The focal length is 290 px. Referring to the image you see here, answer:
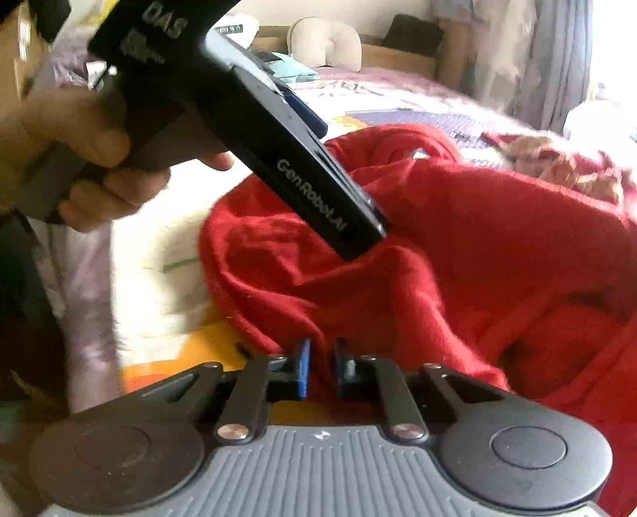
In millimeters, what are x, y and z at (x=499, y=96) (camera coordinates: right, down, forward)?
(971, -1002, 1216)

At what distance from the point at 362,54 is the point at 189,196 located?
4.558ft

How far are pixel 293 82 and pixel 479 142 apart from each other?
63.0 centimetres

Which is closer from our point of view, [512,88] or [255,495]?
[255,495]

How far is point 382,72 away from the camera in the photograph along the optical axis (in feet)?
3.872

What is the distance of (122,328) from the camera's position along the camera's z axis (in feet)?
0.561

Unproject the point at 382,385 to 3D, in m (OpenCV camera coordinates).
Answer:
(0.016, 0.030, 0.079)

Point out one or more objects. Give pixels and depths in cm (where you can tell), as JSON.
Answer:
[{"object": "cream pillow", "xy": [325, 41], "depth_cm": 102.5}, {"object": "red garment", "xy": [457, 247]}]

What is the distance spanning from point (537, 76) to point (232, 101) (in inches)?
73.61

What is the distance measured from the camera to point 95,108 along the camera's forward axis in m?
0.077

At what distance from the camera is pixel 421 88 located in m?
1.059

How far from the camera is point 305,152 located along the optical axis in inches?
3.51

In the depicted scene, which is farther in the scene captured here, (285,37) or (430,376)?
(285,37)

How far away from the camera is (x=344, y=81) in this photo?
3.035ft

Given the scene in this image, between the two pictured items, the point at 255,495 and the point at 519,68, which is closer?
the point at 255,495

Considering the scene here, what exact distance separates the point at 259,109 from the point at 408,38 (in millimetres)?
1826

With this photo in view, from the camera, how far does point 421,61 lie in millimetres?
1351

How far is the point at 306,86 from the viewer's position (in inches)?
32.05
